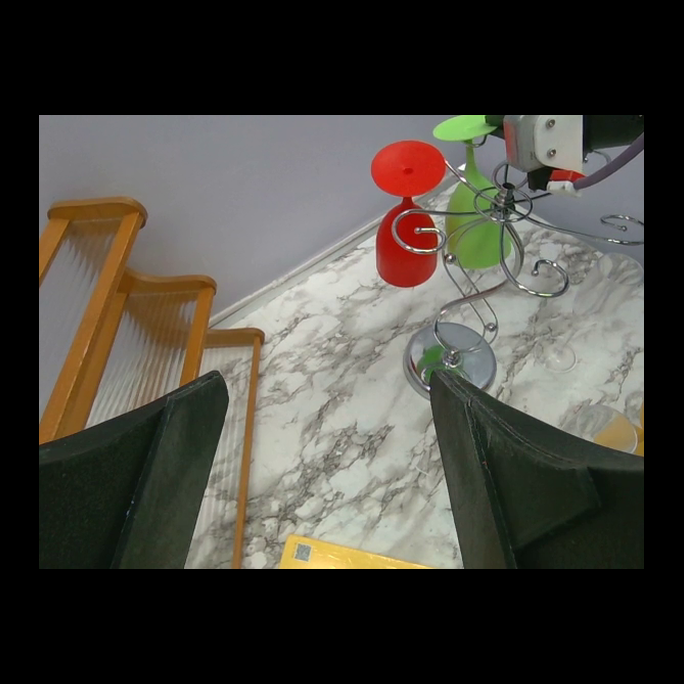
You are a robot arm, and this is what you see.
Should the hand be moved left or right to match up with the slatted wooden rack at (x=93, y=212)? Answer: From what I can see, left.
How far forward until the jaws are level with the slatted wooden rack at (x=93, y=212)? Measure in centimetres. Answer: Something like 31.4 cm.
